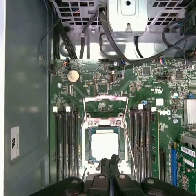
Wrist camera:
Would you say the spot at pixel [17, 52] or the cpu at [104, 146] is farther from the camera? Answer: the cpu at [104, 146]
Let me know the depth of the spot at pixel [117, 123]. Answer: 26.5 cm
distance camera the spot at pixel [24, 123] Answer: 18.2 cm
